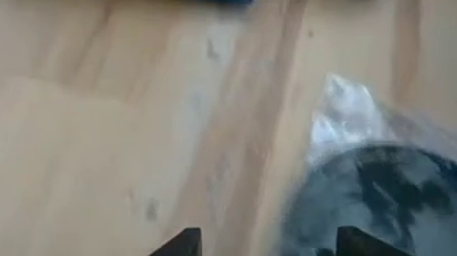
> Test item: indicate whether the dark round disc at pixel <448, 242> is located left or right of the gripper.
right
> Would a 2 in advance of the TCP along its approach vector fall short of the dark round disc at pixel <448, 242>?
No.
